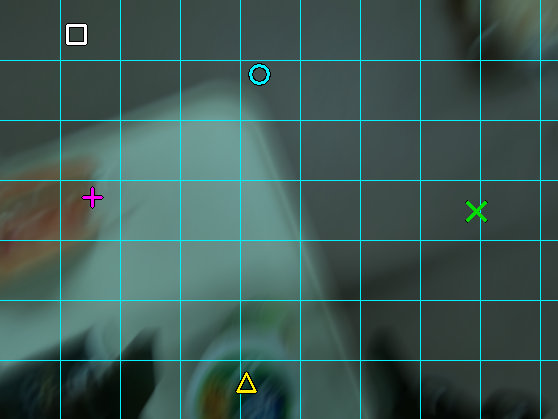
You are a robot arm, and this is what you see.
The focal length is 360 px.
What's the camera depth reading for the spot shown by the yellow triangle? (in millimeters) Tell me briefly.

167 millimetres from the camera.

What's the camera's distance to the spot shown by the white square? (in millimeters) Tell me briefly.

Roughly 258 millimetres.

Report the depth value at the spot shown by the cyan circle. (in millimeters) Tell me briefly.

Maybe 254 millimetres.

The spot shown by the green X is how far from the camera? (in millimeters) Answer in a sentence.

It's about 250 millimetres away.

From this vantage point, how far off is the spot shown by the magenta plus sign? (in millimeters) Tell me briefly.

Roughly 250 millimetres.

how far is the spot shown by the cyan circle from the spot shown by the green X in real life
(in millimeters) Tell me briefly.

Best guess: 179 millimetres.

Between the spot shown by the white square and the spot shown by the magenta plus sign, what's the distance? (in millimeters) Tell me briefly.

About 114 millimetres apart.

